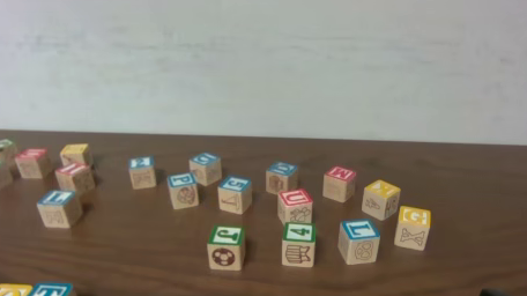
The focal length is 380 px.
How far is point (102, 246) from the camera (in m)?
0.38
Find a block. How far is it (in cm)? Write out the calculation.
Position in the image: (360, 239)
Edges: (359, 220), (359, 263)
Size in the image = 263 − 220 = 43 px
Actual size ≈ 4.1 cm
Depth = focal length × actual size ÷ size in the image = 380 × 4.1 ÷ 43 = 36.2 cm
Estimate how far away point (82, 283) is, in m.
0.34
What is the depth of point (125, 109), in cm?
62.2
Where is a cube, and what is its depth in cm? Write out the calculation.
Position in the image: (236, 189)
Edges: (234, 176), (234, 212)
Size in the image = 212 − 176 = 36 px
Actual size ≈ 4.1 cm
Depth = focal length × actual size ÷ size in the image = 380 × 4.1 ÷ 36 = 43.3 cm
